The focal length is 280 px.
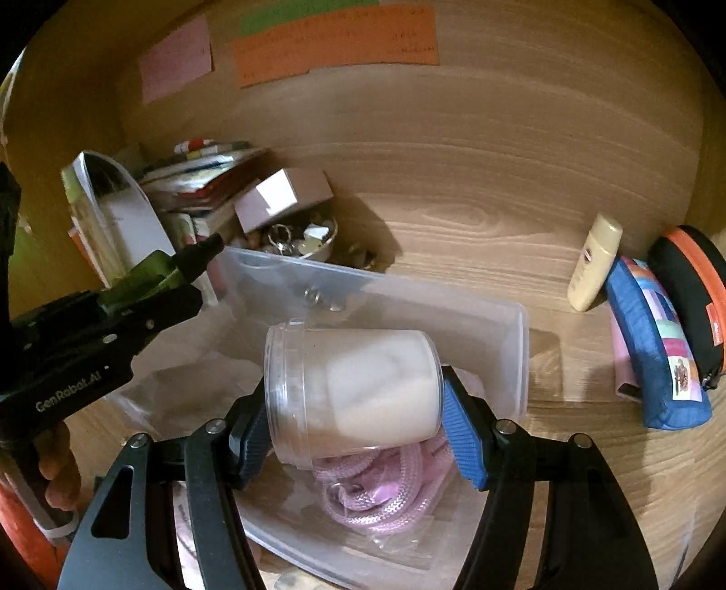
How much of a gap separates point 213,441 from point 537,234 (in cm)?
30.8

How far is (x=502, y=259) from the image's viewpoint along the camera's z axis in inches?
10.83

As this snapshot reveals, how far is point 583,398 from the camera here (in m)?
0.16

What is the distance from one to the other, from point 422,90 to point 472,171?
89 mm

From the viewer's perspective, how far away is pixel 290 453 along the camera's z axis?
0.09 metres

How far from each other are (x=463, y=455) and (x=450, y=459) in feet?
0.26

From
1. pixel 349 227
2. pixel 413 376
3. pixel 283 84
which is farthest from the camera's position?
pixel 349 227

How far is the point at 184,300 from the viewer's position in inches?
5.18

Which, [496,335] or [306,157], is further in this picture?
[306,157]

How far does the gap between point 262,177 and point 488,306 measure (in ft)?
0.87

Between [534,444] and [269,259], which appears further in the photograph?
[269,259]

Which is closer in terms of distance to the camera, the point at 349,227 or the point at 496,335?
the point at 496,335

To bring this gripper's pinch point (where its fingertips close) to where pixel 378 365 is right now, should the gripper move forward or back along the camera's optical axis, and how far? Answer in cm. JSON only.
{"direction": "back", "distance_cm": 2.9}

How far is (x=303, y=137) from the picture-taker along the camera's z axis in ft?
0.82

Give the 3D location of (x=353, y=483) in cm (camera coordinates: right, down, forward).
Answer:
(-0.3, 9.8, 12.8)

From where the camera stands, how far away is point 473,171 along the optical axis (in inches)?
8.90

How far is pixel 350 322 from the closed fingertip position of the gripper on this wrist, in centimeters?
9.3

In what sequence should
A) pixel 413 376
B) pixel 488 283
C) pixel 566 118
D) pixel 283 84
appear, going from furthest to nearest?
pixel 488 283 > pixel 283 84 > pixel 566 118 > pixel 413 376

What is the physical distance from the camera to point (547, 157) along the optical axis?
188 millimetres

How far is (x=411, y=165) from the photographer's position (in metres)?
0.24

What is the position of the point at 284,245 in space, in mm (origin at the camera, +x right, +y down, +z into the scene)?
(-68, -51, 245)

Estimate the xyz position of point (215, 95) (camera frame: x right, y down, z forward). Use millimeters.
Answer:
(-165, -236, 226)

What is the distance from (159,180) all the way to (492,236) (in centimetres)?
35.2

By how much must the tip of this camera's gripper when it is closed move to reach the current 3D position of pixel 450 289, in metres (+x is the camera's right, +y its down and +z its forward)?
(0.054, -0.044, 0.033)

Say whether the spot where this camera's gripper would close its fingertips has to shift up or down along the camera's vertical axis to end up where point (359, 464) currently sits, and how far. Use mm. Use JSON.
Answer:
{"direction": "down", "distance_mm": 51}

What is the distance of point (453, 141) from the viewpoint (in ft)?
0.70

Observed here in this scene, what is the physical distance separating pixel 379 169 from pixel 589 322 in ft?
0.88
